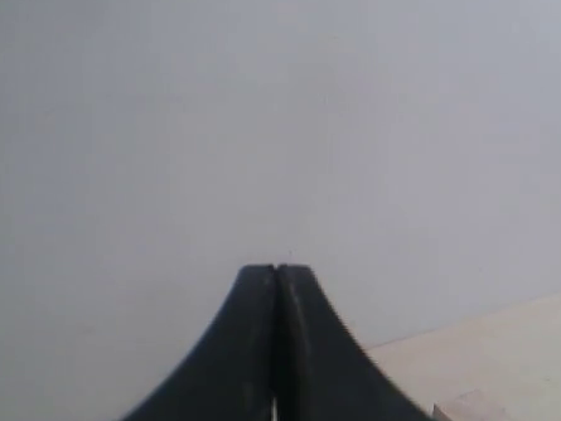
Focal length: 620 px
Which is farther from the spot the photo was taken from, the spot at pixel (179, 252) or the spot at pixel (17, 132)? the spot at pixel (179, 252)
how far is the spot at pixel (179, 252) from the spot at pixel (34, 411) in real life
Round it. ~21 centimetres
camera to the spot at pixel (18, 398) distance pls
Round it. ~64 centimetres
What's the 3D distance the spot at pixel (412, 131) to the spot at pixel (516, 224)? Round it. ~26 centimetres
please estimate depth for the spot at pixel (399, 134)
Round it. ~74 centimetres
